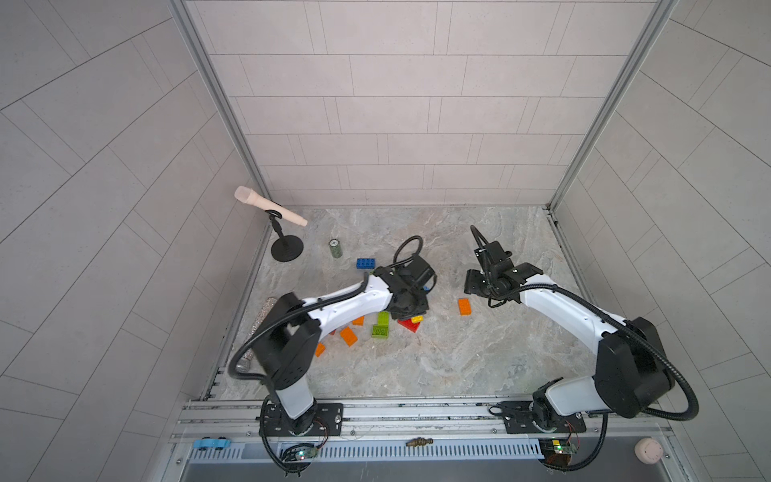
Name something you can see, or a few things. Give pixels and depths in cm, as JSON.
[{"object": "green battery cell", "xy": [335, 248], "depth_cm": 101.4}, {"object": "beige microphone", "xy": [245, 193], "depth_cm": 84.5}, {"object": "black microphone stand", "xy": [287, 248], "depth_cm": 105.9}, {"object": "lime lego brick upside down", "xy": [379, 330], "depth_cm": 86.6}, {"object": "blue clip on rail", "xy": [204, 442], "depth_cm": 67.6}, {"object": "brass fitting", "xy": [415, 441], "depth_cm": 69.7}]
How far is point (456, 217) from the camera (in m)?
1.179
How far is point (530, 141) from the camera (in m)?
1.021
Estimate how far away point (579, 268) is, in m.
1.074
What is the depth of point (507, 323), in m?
0.902
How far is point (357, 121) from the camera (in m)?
0.965
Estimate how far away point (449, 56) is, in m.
0.821
